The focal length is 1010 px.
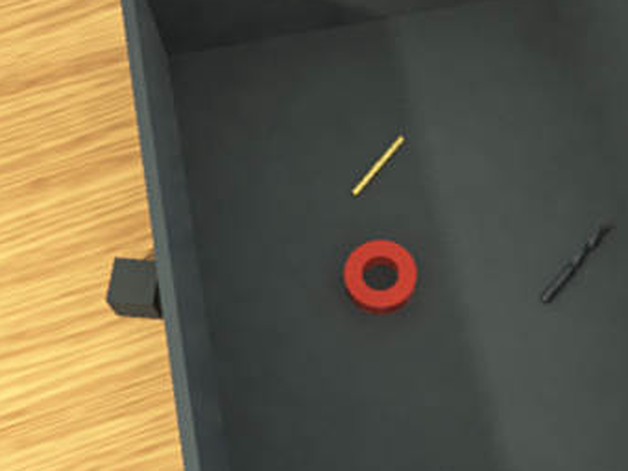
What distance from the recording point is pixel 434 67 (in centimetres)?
95.2

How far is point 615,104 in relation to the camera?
85.8cm

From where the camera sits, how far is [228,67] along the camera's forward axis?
96.6 centimetres

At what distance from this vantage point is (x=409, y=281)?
0.848 meters

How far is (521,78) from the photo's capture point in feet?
3.089

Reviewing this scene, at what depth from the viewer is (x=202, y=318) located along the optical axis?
2.732ft

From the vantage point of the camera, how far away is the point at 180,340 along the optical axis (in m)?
0.684

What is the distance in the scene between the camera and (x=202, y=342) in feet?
2.624

